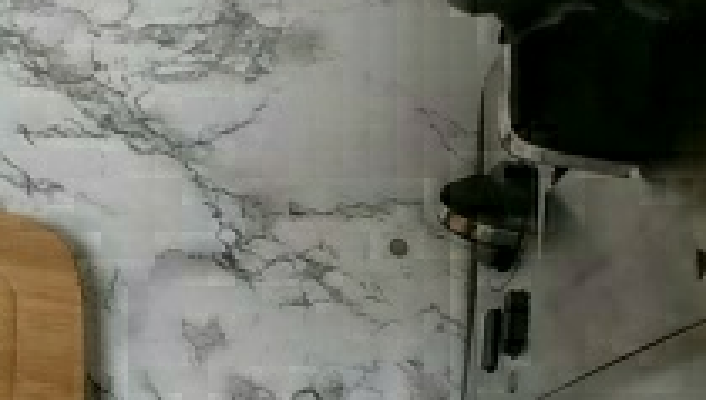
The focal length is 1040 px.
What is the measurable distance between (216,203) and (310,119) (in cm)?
4.1

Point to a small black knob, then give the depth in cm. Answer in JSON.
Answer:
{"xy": [485, 200], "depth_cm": 25.8}

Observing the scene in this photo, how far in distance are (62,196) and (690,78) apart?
183mm

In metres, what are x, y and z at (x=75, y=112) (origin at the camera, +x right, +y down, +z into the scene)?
(-0.081, -0.026, 0.306)

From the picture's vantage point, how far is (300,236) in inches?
12.09

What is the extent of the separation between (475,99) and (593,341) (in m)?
0.15

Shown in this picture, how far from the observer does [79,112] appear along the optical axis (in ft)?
1.01

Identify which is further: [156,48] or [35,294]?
[156,48]

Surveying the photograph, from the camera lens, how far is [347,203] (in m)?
0.31

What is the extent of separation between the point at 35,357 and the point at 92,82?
9.0cm

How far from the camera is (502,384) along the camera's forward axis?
0.801 ft

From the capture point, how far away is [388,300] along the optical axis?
0.30m

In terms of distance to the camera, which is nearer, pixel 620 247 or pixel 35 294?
pixel 620 247

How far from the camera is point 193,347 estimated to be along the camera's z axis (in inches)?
11.34

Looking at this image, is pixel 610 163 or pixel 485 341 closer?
pixel 610 163

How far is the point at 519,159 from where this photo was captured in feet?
0.89

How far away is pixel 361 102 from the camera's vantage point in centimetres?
32.8

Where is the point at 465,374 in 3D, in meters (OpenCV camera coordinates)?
(0.030, 0.046, 0.273)
